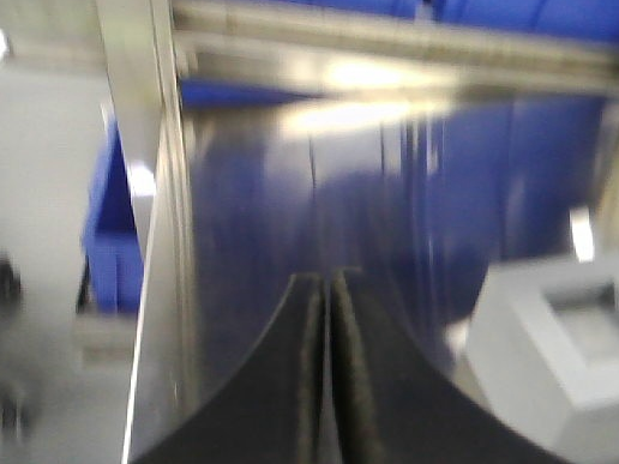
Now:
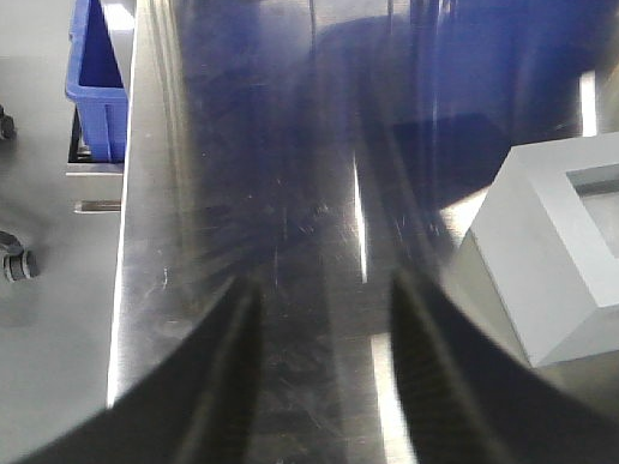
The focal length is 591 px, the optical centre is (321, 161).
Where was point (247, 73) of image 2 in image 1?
[255, 218]
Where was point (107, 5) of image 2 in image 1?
[130, 166]
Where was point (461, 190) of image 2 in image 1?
[452, 319]
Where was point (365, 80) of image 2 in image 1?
[361, 223]
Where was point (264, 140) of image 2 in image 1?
[268, 275]
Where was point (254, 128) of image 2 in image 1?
[260, 265]
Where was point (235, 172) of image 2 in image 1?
[241, 303]
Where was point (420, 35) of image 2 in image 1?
[410, 184]
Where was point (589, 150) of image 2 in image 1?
[558, 270]
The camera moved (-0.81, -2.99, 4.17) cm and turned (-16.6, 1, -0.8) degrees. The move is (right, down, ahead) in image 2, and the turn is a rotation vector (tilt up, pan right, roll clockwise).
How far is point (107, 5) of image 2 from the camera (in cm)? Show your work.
In image 1: (130, 166)
Lens distortion: small
Without the rotation = (130, 166) rotated by (16.6, -1, 0.8) degrees = (111, -13)
Parallax in y = -13 − 5 = -18 px
Pixels from centre = -13 − 161 = -174 px
Depth = (focal length × move down − pixels from centre × move ahead) ÷ parallax = (591 × (-2.99) − (-174) × 4.17) ÷ (-18) = (-1767.09 − (-725.58)) ÷ (-18) = -1041.51 ÷ (-18) = 57.9 cm
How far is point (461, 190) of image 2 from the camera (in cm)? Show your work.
In image 1: (452, 319)
Lens distortion: small
Without the rotation = (452, 319) rotated by (16.6, -1, 0.8) degrees = (436, 146)
Parallax in y = 146 − 190 = -44 px
Pixels from centre = 146 − 161 = -15 px
Depth = (focal length × move down − pixels from centre × move ahead) ÷ parallax = (591 × (-2.99) − (-15) × 4.17) ÷ (-44) = (-1767.09 − (-62.55)) ÷ (-44) = -1704.54 ÷ (-44) = 38.7 cm
